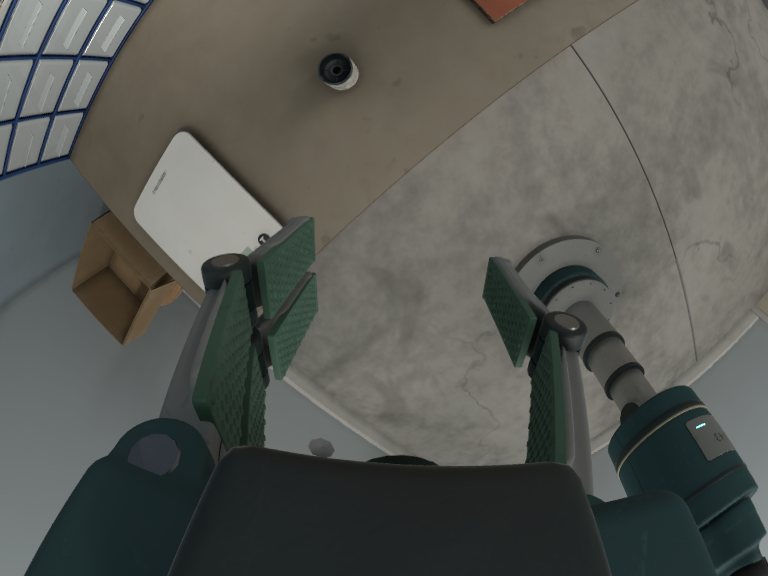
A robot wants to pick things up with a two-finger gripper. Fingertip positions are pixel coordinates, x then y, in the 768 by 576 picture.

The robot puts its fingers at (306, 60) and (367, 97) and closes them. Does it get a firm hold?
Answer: Yes

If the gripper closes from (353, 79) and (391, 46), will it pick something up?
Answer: No

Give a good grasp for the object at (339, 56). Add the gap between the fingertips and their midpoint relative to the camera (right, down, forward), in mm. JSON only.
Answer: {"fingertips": [[322, 90], [358, 54]], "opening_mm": 57, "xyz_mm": [-48, -238, 314]}

